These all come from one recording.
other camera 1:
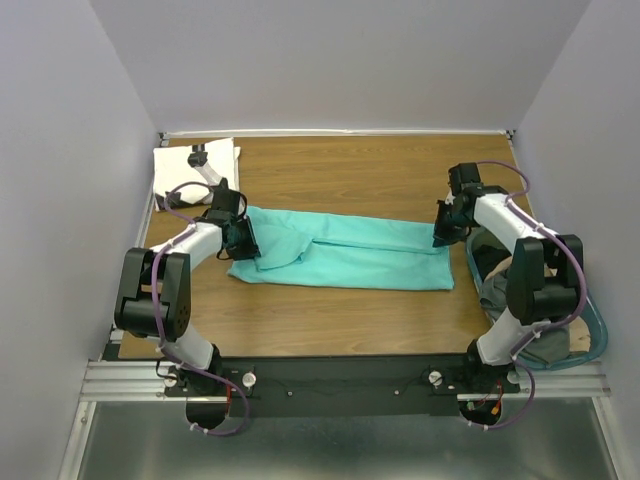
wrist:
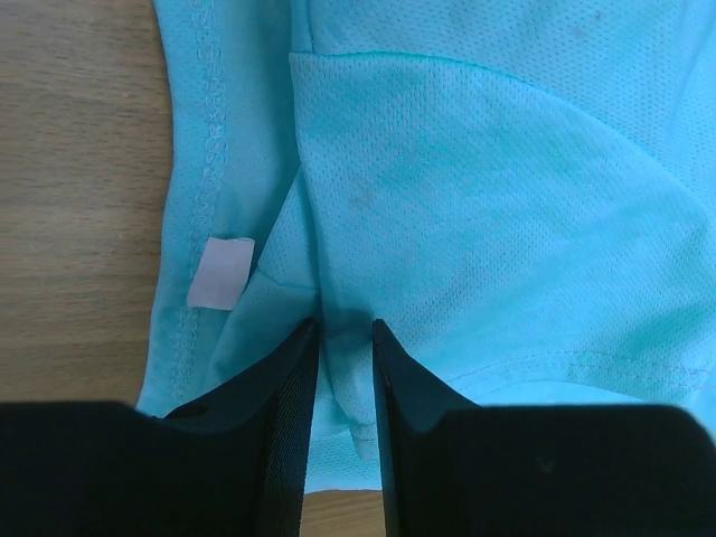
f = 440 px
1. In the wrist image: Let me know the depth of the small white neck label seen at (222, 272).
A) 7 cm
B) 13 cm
B)
